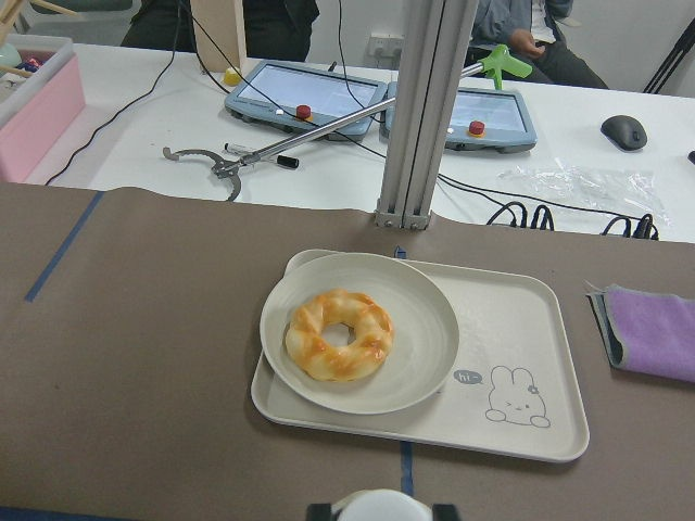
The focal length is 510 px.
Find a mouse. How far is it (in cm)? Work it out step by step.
Pixel: (621, 129)
Edges: (611, 117), (640, 147)
Span in pixels = sqrt((640 - 611)^2 + (147 - 117)^2) = 42 px
Physical span: about 9.2 cm
Depth = focal length * physical span / span in pixels = 510 * 9.2 / 42 = 111.7 cm
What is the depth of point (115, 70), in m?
1.145
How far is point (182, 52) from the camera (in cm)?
123.5
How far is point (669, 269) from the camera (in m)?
0.633
